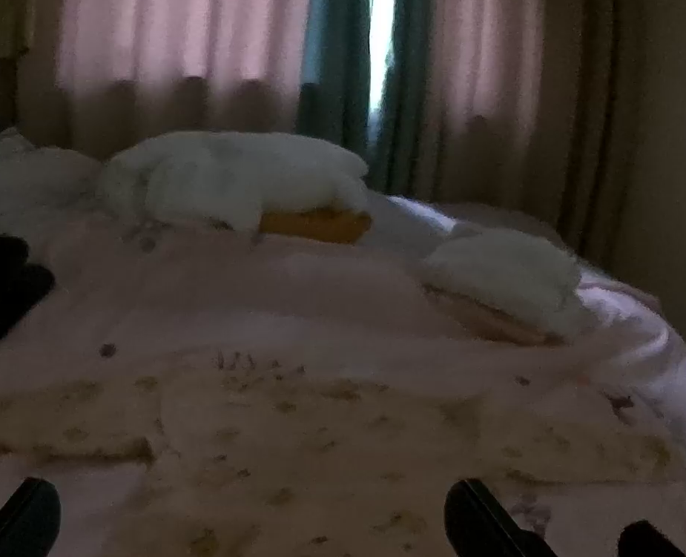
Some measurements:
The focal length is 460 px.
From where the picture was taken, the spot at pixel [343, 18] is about 153.6 centimeters away.
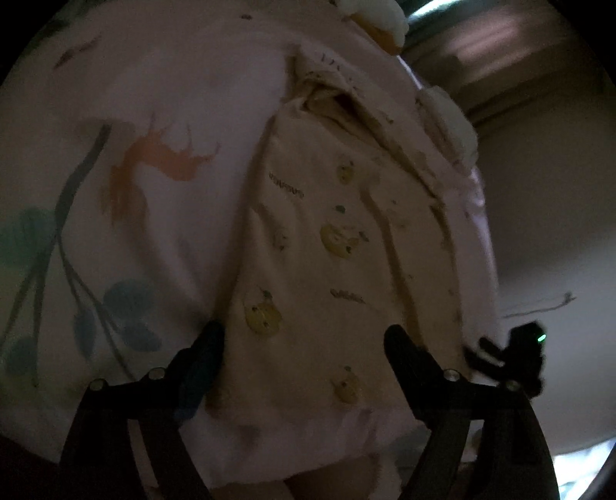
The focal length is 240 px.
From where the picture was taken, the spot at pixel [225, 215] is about 10.6 centimeters away.
